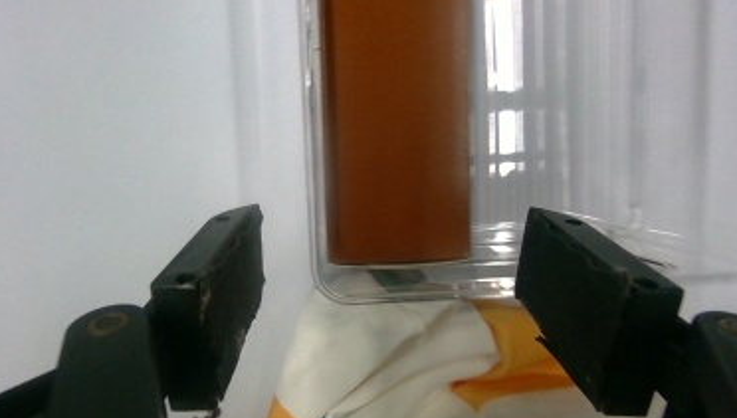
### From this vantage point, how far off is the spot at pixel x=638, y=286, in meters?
Its depth is about 0.070 m.

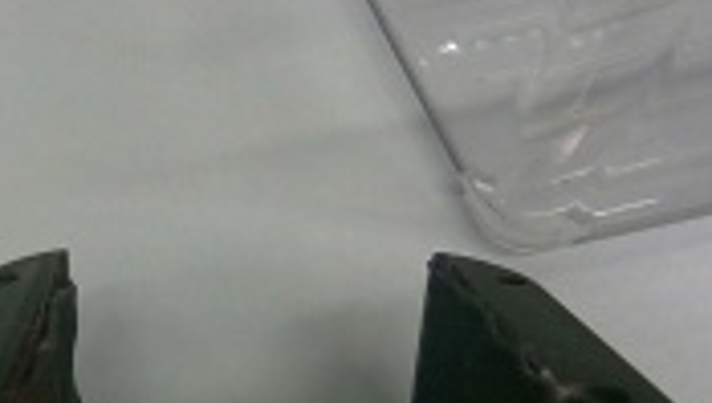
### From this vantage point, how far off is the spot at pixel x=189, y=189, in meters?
Its depth is about 0.129 m.

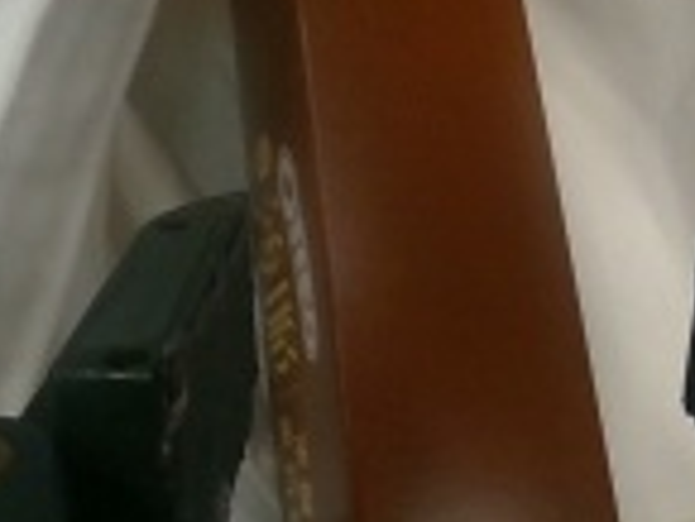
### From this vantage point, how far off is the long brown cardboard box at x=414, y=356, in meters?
Its depth is about 0.178 m.

